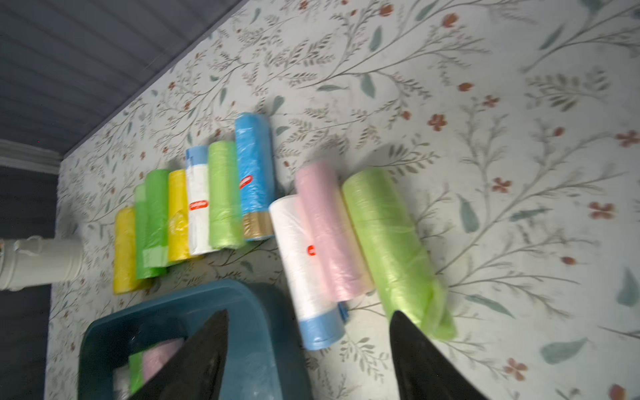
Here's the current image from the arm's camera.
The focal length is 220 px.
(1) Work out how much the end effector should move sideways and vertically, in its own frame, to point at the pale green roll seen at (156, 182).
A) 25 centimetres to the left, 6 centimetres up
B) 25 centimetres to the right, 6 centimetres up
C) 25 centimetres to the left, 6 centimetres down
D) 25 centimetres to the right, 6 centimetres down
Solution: C) 25 centimetres to the left, 6 centimetres down
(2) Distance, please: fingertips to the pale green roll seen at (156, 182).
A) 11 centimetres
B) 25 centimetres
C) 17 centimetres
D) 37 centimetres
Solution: D) 37 centimetres
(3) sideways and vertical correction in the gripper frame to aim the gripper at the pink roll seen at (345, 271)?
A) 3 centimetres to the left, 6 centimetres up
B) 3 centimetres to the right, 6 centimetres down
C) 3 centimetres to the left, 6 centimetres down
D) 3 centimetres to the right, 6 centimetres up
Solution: B) 3 centimetres to the right, 6 centimetres down
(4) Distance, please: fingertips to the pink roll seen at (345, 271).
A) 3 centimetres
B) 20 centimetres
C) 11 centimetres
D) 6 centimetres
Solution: C) 11 centimetres
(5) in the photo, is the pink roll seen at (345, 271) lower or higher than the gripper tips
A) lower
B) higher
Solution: B) higher
